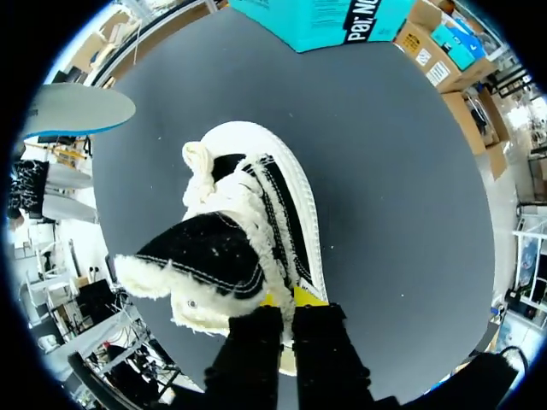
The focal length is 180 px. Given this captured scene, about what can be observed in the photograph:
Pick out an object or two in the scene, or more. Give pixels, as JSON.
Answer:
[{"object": "shoe", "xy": [291, 205]}]

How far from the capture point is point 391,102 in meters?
0.182

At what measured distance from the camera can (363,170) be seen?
0.188m

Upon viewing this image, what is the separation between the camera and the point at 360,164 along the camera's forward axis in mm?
188

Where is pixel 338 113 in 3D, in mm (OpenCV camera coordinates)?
(66, -129, 187)

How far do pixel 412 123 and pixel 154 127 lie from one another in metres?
0.390

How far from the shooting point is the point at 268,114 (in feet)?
0.628

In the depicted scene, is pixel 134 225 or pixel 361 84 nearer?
pixel 361 84

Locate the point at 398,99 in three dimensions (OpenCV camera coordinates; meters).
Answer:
(0.166, -0.174, 0.181)

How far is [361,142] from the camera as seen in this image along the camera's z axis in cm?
18.7

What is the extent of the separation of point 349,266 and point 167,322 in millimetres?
291

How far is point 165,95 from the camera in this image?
200 mm

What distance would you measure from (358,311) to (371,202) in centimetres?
13.7

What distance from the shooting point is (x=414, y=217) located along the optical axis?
18.5cm

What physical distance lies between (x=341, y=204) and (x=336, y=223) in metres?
0.021

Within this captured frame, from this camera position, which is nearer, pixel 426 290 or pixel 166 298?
pixel 426 290

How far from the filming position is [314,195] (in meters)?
0.191
